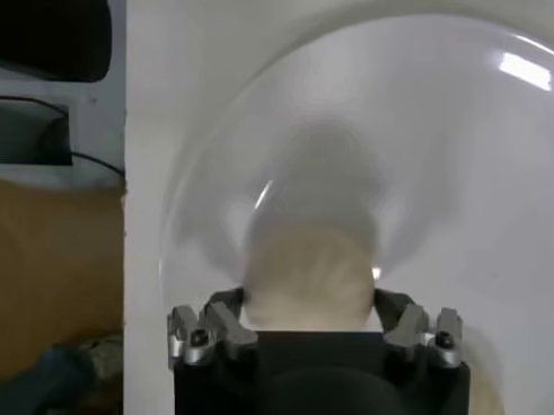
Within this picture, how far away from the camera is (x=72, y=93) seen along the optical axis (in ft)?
2.429

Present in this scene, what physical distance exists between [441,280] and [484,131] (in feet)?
0.322

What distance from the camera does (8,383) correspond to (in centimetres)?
84.9

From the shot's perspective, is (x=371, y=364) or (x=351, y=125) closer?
(x=371, y=364)

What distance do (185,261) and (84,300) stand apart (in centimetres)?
92.4

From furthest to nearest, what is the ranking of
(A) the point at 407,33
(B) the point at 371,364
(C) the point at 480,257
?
(C) the point at 480,257
(A) the point at 407,33
(B) the point at 371,364

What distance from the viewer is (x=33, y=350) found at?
40.09 inches

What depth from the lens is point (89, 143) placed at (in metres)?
0.754

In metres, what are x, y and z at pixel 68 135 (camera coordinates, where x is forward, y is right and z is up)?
(0.754, -0.418, 0.143)

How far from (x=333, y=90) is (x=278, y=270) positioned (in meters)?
0.115

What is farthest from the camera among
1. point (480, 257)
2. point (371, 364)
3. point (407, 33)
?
point (480, 257)

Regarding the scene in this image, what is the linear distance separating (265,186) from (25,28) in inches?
24.23

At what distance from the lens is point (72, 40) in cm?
68.2

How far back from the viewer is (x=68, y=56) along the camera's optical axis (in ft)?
2.260

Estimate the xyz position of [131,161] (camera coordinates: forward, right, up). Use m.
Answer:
(0.243, -0.094, 0.030)

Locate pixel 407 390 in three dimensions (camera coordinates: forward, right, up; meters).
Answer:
(0.130, 0.047, -0.066)

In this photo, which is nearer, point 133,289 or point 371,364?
point 371,364

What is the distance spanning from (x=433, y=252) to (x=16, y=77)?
0.832 metres

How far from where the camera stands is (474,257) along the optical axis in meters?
0.235

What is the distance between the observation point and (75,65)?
27.76 inches

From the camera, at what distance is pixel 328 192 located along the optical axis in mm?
235

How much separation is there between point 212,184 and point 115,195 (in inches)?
33.29

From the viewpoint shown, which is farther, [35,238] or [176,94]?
[35,238]
